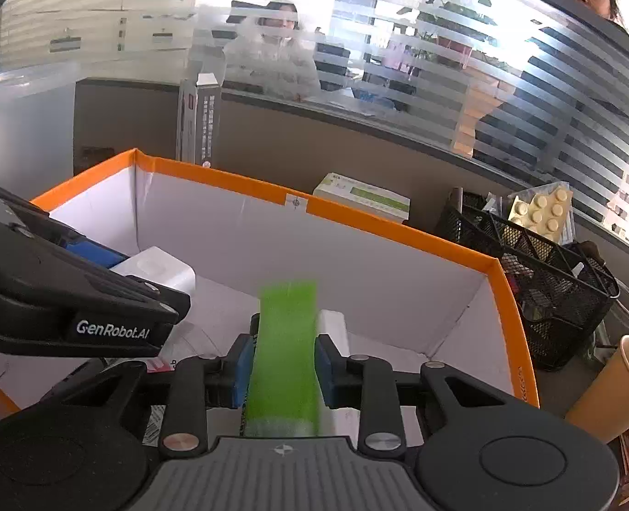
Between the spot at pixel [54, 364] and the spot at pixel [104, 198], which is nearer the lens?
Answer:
spot at pixel [54, 364]
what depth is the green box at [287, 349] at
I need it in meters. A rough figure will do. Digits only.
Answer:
0.14
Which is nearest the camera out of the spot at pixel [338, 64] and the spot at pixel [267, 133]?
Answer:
spot at pixel [338, 64]
